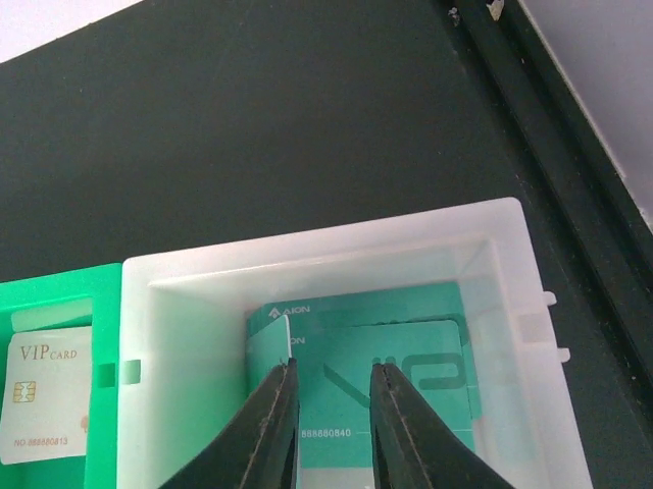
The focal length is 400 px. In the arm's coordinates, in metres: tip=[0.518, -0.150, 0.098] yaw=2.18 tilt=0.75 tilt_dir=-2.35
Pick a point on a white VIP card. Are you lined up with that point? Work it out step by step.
White VIP card: at (46, 397)
Going straight down, the gripper lands at: (362, 374)
Error right in the image ≈ -0.141 m
Error up in the image ≈ -0.011 m
Image right, in the arm's axes = (cos(yaw), sin(yaw)) = (cos(2.18), sin(2.18)) = (-0.572, 0.820)
Image up, in the arm's axes = (-sin(yaw), cos(yaw)) = (-0.820, -0.572)
Move = error right * image right + error up * image up = -0.141 * (-0.572, 0.820) + (-0.011) * (-0.820, -0.572) = (0.090, -0.109) m
New position = tip + move = (0.518, -0.150) + (0.090, -0.109) = (0.608, -0.259) m
Distance to move = sqrt(0.090^2 + (-0.109)^2) = 0.141 m
Lined up (within 0.02 m)? 0.141 >= 0.02, so no
